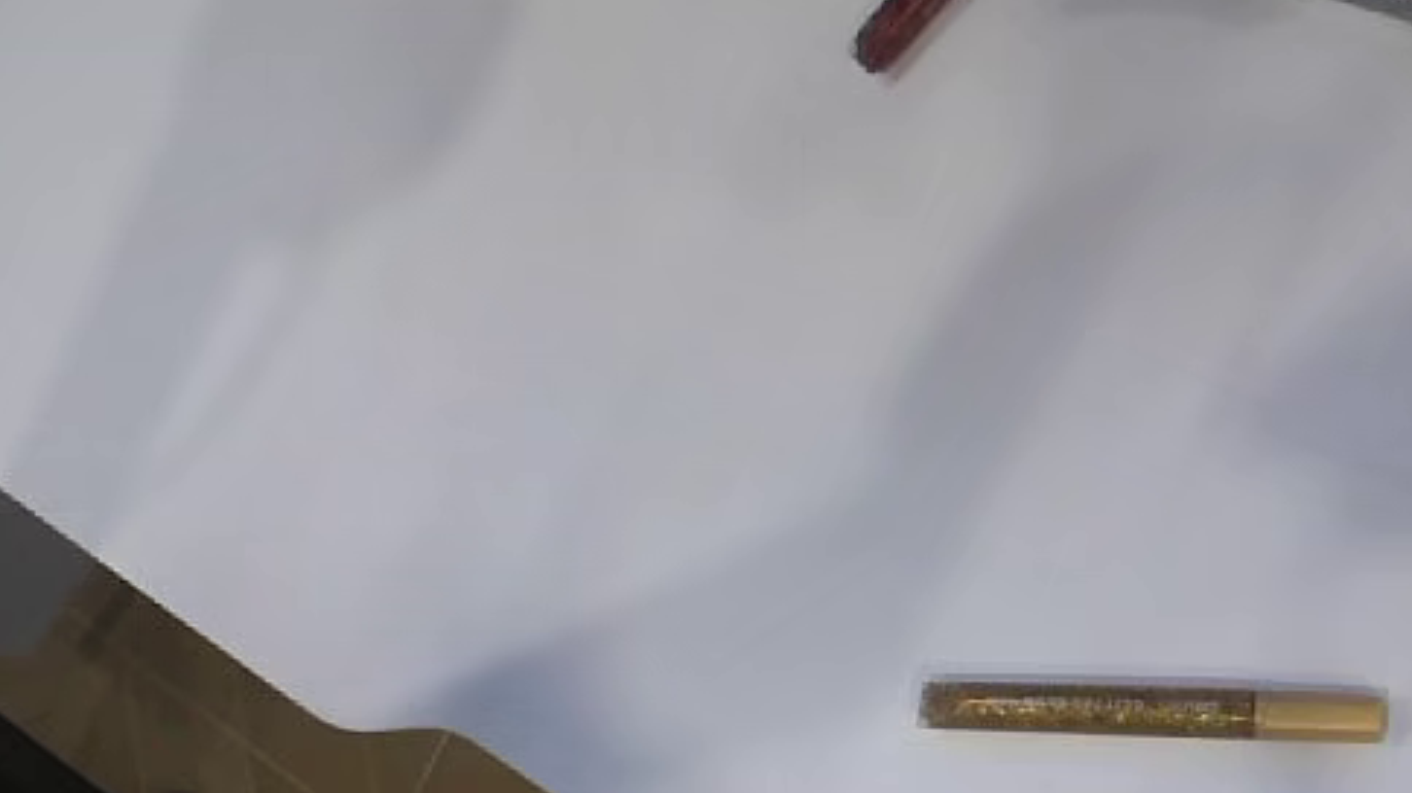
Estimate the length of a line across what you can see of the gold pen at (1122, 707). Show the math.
True size ≈ 13.1 cm
Edges: (920, 702), (1389, 714)
Size in pixels = √((1389 - 920)² + (714 - 702)²) = 469 px
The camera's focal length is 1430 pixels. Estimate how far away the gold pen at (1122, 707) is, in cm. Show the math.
Depth = focal length × true size / size in pixels = 1430 × 13.1 / 469 = 39.9 cm
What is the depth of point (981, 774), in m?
0.425
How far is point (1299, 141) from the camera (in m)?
0.409
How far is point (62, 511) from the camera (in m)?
0.582
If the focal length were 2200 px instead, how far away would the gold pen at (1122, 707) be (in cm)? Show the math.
Depth = focal length × true size / size in pixels = 2200 × 13.1 / 469 = 61.4 cm
